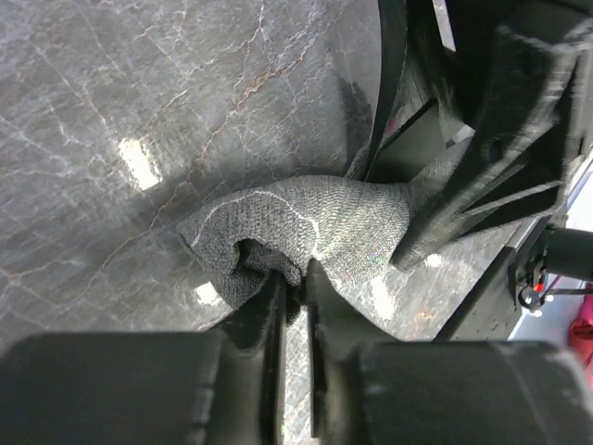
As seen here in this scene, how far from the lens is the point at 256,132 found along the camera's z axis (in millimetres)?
163

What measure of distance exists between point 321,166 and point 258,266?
0.253 feet

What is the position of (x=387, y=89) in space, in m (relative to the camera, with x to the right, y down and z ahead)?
(0.040, -0.062, 0.167)

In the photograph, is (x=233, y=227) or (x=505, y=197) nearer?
(x=233, y=227)

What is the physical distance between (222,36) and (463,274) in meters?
0.30

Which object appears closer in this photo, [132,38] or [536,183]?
[132,38]

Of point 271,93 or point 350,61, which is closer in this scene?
point 271,93

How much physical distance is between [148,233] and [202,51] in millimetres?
73

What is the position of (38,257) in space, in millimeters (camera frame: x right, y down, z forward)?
(-84, 11, 115)

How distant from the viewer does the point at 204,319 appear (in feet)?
0.53

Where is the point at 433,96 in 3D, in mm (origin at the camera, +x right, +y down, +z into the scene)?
(64, -61, 175)

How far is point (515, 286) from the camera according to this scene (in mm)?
426

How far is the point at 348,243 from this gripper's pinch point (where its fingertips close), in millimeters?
29

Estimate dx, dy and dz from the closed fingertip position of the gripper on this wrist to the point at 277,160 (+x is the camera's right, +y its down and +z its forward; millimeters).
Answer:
(-10, -49, 24)

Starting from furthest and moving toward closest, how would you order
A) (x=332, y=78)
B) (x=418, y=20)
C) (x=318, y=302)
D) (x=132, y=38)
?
1. (x=332, y=78)
2. (x=418, y=20)
3. (x=132, y=38)
4. (x=318, y=302)

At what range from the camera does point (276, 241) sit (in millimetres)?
131

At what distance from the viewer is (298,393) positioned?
0.21 meters

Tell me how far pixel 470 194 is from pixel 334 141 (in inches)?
3.15

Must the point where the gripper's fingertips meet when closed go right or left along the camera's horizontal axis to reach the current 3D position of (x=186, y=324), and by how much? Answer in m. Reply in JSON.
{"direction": "left", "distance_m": 0.047}

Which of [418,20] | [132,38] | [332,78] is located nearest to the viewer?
[132,38]

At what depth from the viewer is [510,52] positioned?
10.4 cm

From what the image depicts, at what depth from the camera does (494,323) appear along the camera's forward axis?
414mm

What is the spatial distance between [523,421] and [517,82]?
0.11 metres

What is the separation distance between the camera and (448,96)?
0.595ft

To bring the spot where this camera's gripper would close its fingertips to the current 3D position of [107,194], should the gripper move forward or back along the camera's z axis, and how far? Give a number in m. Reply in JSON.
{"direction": "back", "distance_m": 0.023}

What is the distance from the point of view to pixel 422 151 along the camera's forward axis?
19.3cm

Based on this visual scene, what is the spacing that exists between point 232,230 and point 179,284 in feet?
0.12
